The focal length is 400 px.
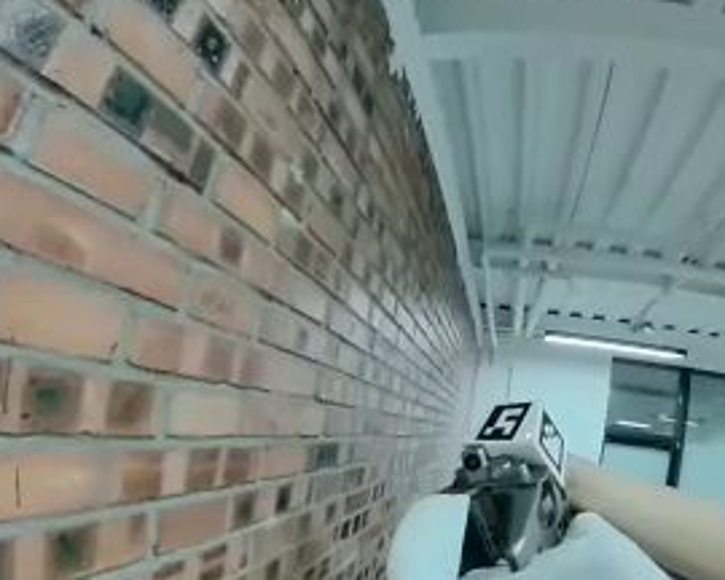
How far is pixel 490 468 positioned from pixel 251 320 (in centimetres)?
31.4

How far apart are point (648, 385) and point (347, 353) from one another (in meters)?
4.175

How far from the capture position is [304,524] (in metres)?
0.608

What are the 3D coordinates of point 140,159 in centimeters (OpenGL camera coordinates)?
(-18.1, 11.6, -32.7)

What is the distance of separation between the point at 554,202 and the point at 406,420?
155.8 cm

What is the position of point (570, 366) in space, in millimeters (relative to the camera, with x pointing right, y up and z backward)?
(2042, -669, -3681)

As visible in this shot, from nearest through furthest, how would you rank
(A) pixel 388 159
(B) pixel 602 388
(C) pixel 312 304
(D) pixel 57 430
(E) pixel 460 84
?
(D) pixel 57 430 < (C) pixel 312 304 < (A) pixel 388 159 < (E) pixel 460 84 < (B) pixel 602 388

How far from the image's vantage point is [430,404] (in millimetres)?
1665

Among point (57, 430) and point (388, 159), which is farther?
point (388, 159)

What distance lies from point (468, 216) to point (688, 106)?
1.345m

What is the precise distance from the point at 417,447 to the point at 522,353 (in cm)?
275.5

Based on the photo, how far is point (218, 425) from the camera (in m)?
0.417

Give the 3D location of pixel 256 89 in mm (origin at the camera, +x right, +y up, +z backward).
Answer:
(-120, 235, -470)

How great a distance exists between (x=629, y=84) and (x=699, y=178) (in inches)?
27.15

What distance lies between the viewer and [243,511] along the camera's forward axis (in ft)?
1.471

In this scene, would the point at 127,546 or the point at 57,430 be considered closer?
the point at 57,430

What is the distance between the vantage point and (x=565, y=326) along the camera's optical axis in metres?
3.731

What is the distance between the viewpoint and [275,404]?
52.9cm

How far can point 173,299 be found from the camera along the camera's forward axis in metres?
0.362

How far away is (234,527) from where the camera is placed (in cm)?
42.9

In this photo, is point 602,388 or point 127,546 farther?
point 602,388

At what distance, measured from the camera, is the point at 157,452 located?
33.1 centimetres

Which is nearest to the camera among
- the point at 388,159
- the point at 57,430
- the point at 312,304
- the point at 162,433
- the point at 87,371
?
the point at 57,430
